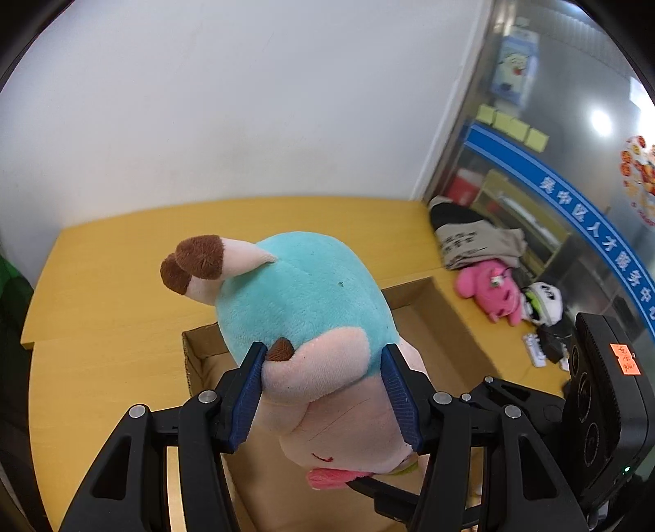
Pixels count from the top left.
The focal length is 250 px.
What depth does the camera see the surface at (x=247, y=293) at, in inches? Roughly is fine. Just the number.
4
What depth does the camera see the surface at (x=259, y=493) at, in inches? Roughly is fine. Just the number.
8
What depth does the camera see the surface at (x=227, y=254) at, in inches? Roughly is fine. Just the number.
4
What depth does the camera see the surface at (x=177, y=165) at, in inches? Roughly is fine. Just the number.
20
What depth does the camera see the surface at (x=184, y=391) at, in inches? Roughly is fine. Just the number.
11
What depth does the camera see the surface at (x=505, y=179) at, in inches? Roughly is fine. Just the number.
28
